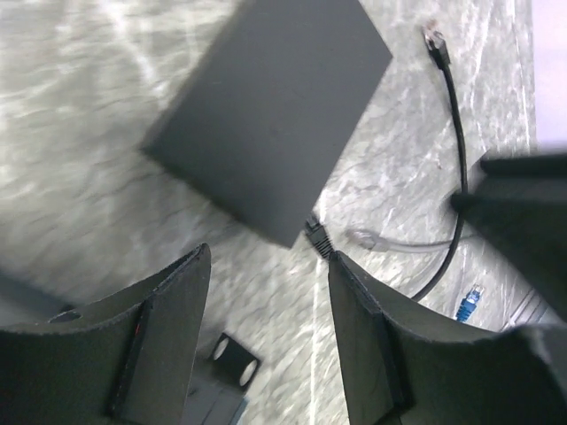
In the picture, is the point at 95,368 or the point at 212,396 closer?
the point at 95,368

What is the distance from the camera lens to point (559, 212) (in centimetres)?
10.4

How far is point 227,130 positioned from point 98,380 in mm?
134

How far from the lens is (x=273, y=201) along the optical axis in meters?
0.20

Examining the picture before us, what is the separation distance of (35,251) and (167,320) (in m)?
0.10

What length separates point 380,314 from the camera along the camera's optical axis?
0.263ft

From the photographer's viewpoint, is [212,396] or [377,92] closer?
[212,396]

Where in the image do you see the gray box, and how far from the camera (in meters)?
(266, 115), 0.187 meters

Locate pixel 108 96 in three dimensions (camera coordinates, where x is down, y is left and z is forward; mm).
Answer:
(-56, 83, 163)

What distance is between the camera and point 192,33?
0.604 ft

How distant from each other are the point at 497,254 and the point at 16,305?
17.0cm

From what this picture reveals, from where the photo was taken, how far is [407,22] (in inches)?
11.46

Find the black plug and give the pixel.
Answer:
(317,236)

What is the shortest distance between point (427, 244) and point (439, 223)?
1.12 inches

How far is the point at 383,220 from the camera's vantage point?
298 mm

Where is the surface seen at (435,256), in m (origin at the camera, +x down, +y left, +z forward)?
(0.043, -0.158, 0.355)

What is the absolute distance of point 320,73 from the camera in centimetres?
20.7

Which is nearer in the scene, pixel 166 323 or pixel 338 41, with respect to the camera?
pixel 166 323

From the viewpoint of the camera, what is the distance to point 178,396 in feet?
0.35
